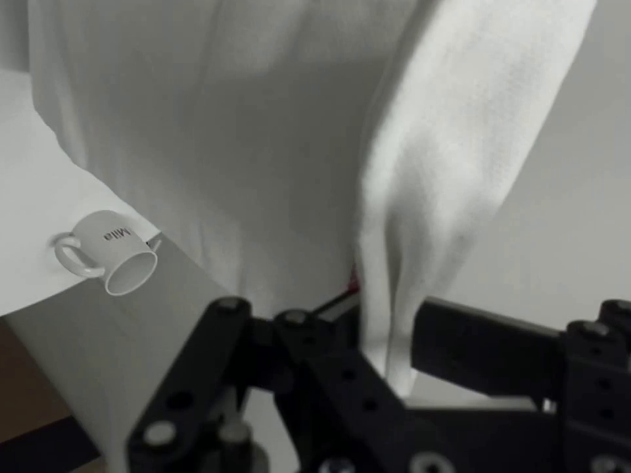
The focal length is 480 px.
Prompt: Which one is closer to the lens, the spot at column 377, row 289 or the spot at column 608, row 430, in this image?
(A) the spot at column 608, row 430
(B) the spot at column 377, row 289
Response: A

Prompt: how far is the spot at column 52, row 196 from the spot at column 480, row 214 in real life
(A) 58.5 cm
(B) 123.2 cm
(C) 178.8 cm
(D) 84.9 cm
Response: A

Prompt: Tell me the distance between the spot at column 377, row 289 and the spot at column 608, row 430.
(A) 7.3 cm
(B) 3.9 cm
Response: A

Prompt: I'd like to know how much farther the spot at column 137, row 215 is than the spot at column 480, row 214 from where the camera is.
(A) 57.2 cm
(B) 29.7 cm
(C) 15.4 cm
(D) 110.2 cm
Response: A

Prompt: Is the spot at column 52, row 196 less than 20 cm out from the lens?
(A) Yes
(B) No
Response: B

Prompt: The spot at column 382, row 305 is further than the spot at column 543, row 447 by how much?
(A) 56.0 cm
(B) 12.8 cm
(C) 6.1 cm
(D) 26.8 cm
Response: C

